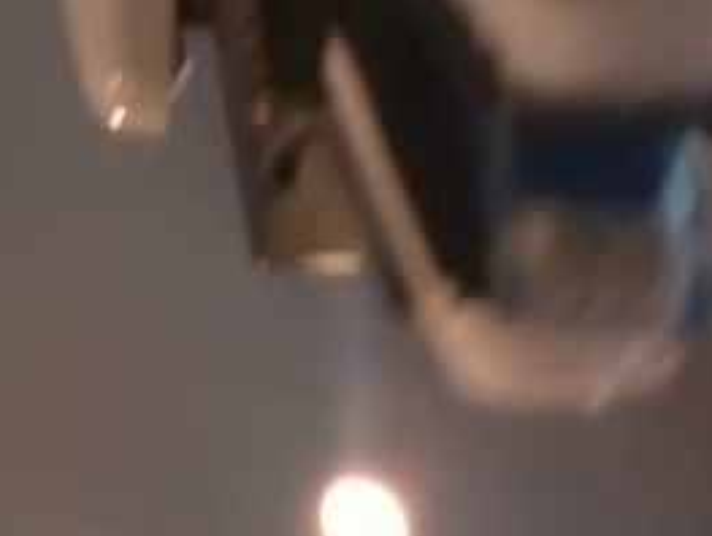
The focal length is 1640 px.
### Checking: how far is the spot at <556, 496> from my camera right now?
Approx. 1.63 m

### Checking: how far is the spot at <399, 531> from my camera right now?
Approx. 1.50 m

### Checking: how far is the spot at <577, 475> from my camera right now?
Approx. 1.66 m

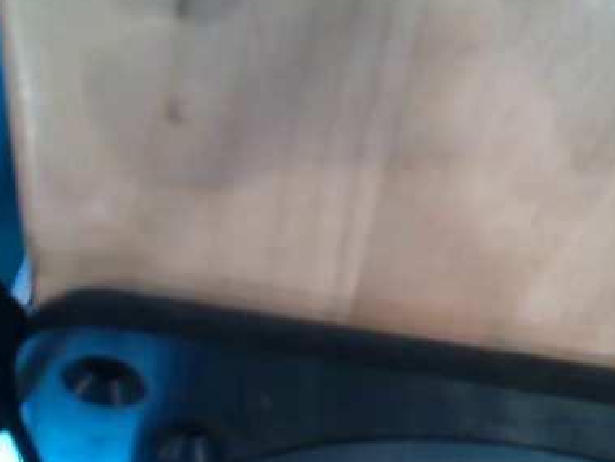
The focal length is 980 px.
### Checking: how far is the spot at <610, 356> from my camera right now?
Approx. 0.13 m

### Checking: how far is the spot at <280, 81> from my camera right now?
Approx. 0.10 m

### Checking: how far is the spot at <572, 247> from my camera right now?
Approx. 0.12 m

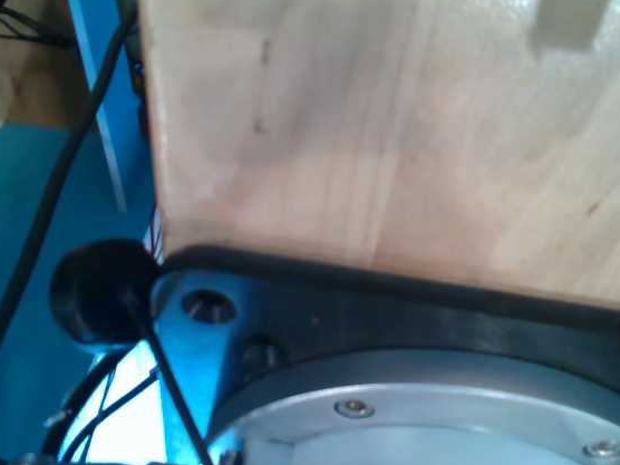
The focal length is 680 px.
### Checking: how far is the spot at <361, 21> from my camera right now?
Approx. 0.10 m

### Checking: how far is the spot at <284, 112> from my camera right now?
Approx. 0.11 m

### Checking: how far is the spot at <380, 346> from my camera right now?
Approx. 0.14 m

